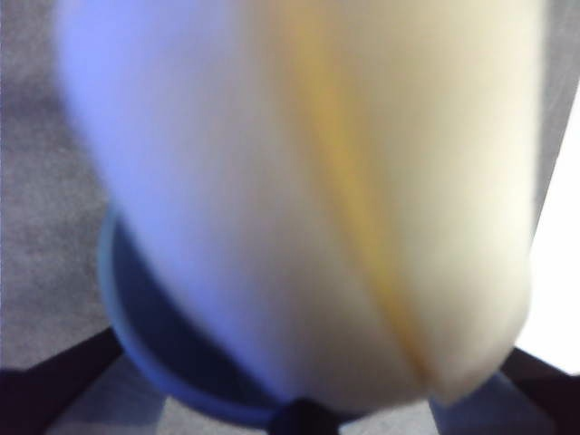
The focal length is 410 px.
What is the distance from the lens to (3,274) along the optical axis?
148mm

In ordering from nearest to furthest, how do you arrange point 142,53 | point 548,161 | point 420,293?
point 420,293 → point 142,53 → point 548,161

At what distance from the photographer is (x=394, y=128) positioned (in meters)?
0.153

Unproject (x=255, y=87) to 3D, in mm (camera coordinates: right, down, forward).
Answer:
(-16, -48, 151)

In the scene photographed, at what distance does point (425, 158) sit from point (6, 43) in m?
0.146

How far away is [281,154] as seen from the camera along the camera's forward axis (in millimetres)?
140

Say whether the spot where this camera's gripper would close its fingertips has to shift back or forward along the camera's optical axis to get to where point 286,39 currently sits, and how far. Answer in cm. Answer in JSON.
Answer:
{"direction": "forward", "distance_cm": 1.9}

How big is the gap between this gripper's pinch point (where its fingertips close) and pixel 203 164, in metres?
0.055

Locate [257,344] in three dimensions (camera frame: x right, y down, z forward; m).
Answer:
(-0.009, 0.031, 0.097)

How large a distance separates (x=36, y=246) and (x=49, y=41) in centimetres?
7.3

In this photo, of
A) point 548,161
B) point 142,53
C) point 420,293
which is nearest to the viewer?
point 420,293

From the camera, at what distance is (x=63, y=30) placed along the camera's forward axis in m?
0.138

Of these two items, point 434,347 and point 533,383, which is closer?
point 533,383

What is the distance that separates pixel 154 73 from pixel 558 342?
741 mm

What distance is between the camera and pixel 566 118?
0.583 metres

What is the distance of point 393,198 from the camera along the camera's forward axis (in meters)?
0.142

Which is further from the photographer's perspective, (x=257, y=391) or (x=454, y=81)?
(x=454, y=81)

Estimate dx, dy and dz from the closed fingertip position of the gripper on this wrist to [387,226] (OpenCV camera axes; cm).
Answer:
(3.0, -2.3, 0.4)

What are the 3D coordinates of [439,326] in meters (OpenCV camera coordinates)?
(0.035, 0.027, 0.102)

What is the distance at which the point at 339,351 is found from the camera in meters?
0.094

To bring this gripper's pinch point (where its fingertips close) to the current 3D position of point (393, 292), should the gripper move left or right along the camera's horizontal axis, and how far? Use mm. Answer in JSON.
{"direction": "right", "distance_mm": 30}

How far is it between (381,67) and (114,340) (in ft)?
0.426

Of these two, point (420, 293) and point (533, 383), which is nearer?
point (533, 383)

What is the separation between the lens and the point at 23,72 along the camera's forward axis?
0.437 ft

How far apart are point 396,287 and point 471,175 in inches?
2.71

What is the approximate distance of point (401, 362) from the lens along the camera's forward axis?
0.102 meters
